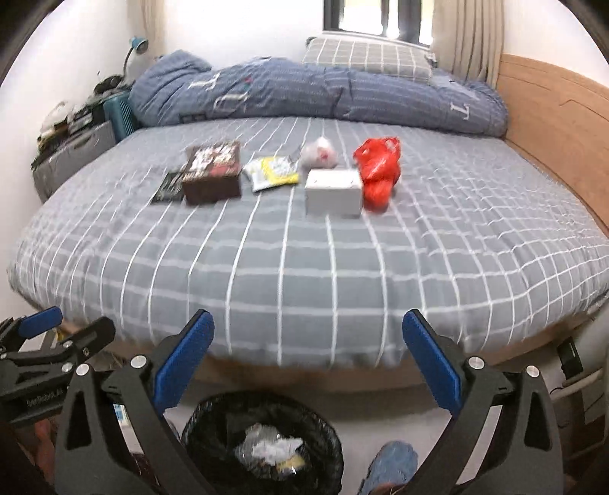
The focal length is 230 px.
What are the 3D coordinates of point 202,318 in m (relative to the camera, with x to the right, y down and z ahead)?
(-0.051, 0.033, 0.100)

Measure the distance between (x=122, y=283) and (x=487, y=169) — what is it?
2.771 ft

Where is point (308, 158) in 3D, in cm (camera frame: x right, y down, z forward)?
(-0.4, -15.6, 38.7)

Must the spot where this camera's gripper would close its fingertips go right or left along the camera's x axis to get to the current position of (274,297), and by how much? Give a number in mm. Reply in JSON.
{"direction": "left", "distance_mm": 34}

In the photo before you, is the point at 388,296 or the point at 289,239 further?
the point at 289,239

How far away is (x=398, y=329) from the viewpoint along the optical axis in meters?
0.205

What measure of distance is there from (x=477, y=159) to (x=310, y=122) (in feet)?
1.979

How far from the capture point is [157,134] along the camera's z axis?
2.514ft

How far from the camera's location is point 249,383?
337 mm

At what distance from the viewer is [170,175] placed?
0.384m

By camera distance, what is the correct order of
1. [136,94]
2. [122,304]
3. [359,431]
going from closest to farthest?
[122,304] < [359,431] < [136,94]

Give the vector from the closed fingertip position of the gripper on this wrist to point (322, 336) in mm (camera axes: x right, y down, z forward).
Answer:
(10, 42, 70)

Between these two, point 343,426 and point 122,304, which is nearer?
point 122,304

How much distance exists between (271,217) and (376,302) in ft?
0.544

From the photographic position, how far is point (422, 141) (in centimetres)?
66.9

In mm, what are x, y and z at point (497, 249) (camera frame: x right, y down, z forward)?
(277, 2, 266)

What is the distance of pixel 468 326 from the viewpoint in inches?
8.02

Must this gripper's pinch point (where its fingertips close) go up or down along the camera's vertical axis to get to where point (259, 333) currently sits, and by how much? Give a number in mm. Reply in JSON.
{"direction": "down", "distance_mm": 41}

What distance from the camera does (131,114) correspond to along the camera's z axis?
0.806 m

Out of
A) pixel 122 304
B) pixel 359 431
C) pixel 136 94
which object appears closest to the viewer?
pixel 122 304

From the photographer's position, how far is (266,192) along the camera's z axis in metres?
0.350

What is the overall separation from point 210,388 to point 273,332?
56.2 cm

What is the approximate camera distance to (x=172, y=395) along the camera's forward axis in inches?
2.34

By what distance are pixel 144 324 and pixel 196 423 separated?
26.0 centimetres

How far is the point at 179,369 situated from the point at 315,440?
43.1 centimetres

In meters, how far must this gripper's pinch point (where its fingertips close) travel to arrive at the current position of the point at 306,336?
0.083

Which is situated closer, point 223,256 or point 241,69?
point 223,256
